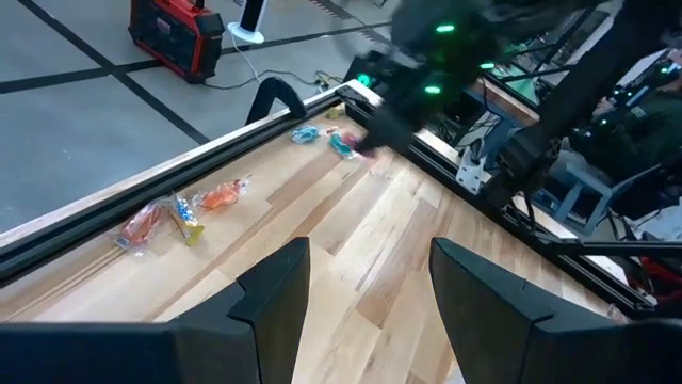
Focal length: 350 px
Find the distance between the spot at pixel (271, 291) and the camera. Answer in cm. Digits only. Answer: 6.9
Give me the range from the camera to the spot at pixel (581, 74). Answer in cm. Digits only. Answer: 51.7
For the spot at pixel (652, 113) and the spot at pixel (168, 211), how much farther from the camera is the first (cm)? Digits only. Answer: 116.7
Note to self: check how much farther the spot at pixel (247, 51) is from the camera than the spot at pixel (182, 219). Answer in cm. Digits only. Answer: 228.4
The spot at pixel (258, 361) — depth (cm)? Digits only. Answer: 6.0
